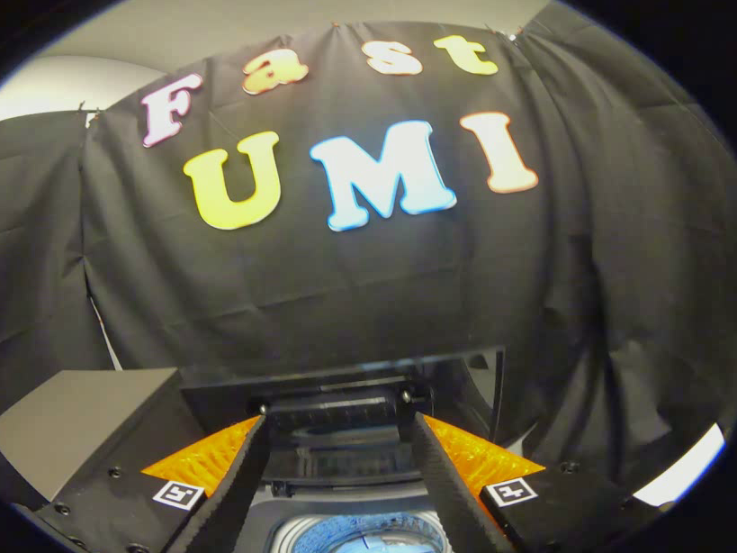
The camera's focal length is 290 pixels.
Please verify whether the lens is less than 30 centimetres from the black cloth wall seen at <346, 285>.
No
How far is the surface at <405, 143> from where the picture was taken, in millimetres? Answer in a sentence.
The camera sees the surface at <405, 143> at a depth of 746 millimetres.
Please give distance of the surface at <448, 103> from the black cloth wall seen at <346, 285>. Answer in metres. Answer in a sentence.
distance from the surface at <448, 103> to the black cloth wall seen at <346, 285> is roughly 0.718 metres
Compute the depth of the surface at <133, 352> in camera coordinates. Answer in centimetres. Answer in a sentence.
From the lens, the surface at <133, 352> is about 72.8 centimetres away.
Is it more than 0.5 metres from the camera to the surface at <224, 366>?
Yes
